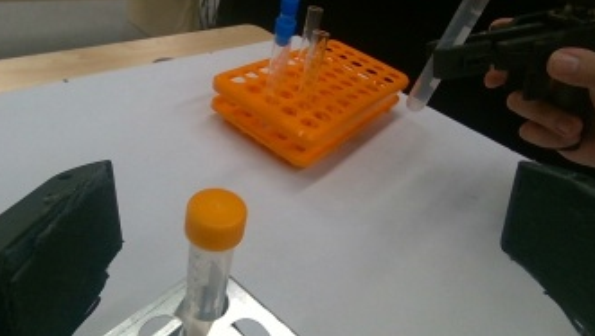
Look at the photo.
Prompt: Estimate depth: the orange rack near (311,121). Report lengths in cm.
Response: 35.7 cm

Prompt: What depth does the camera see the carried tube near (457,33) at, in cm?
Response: 29.8 cm

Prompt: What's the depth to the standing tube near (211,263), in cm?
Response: 13.5 cm

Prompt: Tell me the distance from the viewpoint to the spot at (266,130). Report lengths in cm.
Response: 36.9 cm

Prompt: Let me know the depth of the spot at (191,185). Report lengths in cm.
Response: 31.6 cm

